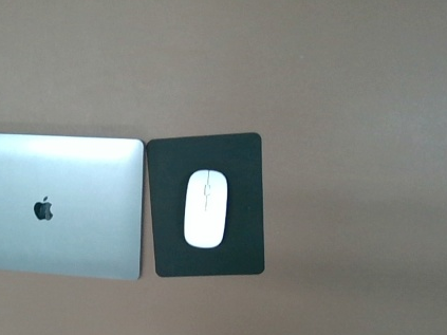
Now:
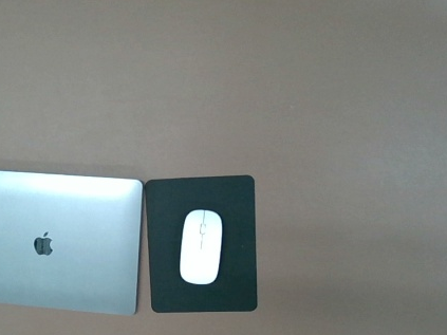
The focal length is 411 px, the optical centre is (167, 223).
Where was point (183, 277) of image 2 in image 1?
[187, 240]
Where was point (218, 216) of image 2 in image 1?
[223, 176]
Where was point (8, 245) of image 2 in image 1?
[8, 211]
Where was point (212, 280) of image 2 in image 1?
[218, 243]
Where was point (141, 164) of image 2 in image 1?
[142, 123]
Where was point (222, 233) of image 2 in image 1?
[227, 194]
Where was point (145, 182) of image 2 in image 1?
[146, 142]
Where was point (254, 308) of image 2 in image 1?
[261, 270]
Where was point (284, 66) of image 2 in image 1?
[294, 12]
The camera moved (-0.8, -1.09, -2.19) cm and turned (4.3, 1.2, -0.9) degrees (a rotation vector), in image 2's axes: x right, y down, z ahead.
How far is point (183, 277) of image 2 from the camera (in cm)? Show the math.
Same point in image 1: (187, 240)
Lens distortion: small
Without the rotation = (187, 240) rotated by (-4.3, -1.2, 0.9) degrees = (178, 271)
Parallax in y = 271 - 277 = -6 px, too small to triangulate
Depth ~ 62.8 cm
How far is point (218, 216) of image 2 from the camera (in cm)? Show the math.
Same point in image 1: (223, 176)
Lens distortion: small
Without the rotation = (223, 176) rotated by (-4.3, -1.2, 0.9) degrees = (214, 208)
Parallax in y = 208 - 216 = -8 px, too small to triangulate
Depth ~ 61.5 cm
